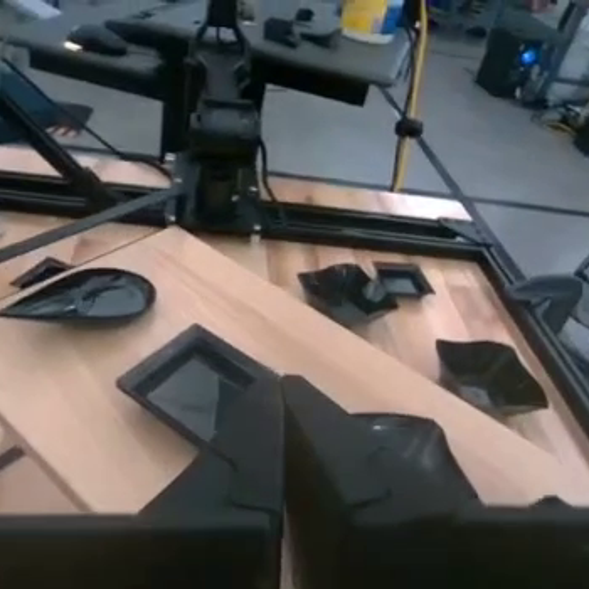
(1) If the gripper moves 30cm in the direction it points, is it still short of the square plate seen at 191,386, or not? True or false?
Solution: False
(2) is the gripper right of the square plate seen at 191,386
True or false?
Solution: True
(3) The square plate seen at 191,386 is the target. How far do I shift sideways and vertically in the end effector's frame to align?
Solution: Left 2.9cm; down 7.8cm
